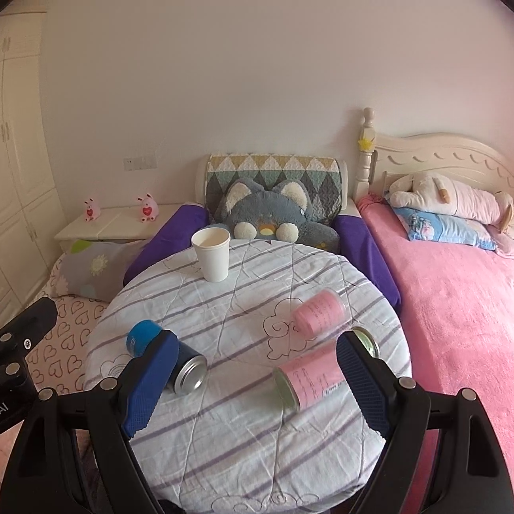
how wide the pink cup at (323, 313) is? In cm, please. 5.6 cm
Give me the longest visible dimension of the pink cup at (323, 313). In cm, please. 8.1 cm
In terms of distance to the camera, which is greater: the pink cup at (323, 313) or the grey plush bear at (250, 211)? The grey plush bear
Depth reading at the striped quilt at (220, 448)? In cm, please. 23.6 cm
